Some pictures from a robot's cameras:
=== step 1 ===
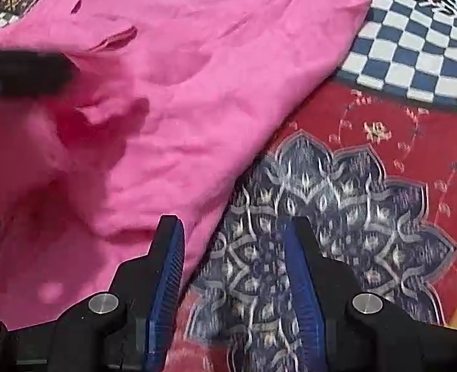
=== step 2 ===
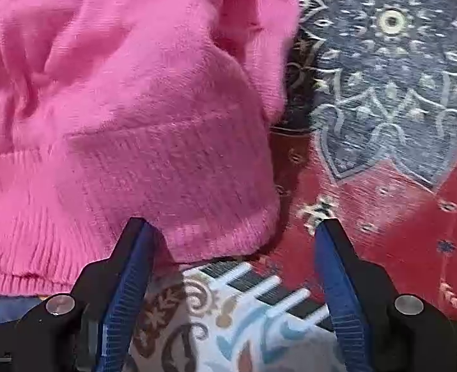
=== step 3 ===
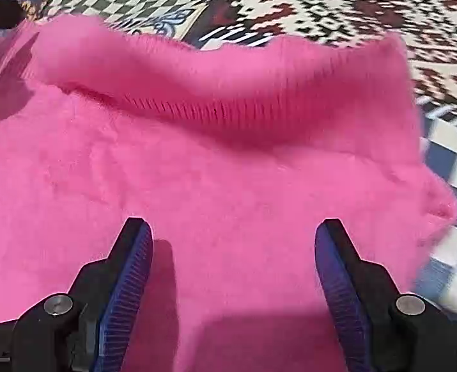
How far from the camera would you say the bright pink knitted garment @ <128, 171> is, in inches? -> 6.0 in.
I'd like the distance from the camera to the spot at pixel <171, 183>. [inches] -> 5.8 in.
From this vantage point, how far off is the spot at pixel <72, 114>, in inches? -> 6.7 in.
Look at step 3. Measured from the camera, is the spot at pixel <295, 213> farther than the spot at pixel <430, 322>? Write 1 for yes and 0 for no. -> 1
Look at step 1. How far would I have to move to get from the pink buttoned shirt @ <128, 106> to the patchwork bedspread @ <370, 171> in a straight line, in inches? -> 4.6 in.
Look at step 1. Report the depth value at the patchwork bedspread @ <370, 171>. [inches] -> 6.7 in.
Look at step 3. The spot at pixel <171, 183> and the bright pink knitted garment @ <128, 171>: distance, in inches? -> 0.8 in.
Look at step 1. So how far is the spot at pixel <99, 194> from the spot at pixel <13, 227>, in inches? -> 2.4 in.
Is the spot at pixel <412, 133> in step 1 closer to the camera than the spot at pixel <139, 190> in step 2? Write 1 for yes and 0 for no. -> 0
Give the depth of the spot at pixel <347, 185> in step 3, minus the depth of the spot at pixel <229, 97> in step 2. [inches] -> 1.3 in.
